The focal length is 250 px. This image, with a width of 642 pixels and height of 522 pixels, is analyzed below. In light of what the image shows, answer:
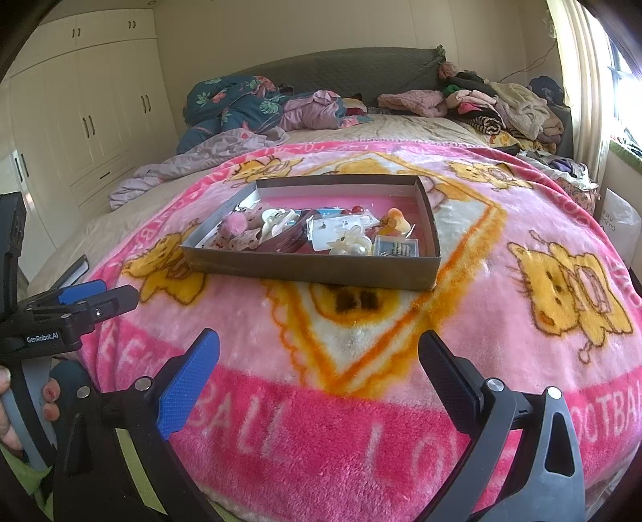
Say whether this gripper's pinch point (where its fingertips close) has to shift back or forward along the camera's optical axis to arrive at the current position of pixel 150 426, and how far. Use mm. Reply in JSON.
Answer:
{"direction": "back", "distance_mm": 83}

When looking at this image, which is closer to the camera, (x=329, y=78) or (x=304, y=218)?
(x=304, y=218)

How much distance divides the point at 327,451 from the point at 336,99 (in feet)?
4.643

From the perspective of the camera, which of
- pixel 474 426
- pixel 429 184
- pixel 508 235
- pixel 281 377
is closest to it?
pixel 474 426

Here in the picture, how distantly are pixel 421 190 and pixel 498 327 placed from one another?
235 mm

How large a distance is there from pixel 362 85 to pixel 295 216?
1.935 meters

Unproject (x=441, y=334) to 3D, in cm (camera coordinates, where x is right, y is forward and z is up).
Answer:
(10.5, 18.7, -6.1)

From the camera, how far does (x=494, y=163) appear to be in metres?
0.503

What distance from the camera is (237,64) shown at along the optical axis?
1782 mm

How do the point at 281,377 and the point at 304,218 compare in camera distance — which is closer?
the point at 281,377

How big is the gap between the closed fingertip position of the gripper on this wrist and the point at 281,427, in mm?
94

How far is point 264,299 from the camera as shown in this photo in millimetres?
250

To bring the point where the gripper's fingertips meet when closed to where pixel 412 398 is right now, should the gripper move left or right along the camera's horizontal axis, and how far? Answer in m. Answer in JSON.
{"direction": "right", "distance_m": 0.068}

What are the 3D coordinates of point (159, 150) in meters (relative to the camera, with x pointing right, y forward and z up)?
(-1.819, 2.170, 1.296)

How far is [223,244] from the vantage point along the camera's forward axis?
0.300 metres

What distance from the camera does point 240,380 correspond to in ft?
0.613

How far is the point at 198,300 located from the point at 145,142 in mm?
2761

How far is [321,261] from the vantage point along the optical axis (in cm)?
23.0

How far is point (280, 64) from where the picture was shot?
64.93 inches

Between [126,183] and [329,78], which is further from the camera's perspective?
[329,78]

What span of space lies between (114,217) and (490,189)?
47.04 inches

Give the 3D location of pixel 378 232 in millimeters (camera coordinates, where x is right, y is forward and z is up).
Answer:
(70, 278, 37)

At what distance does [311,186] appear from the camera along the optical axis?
0.424m

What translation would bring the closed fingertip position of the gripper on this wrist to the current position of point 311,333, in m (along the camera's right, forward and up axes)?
(-0.008, 0.088, -0.026)

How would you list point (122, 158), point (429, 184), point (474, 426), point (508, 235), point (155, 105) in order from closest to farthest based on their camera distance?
1. point (474, 426)
2. point (508, 235)
3. point (429, 184)
4. point (122, 158)
5. point (155, 105)

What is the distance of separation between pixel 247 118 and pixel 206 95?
1.206 feet

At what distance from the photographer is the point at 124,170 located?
1.755 meters
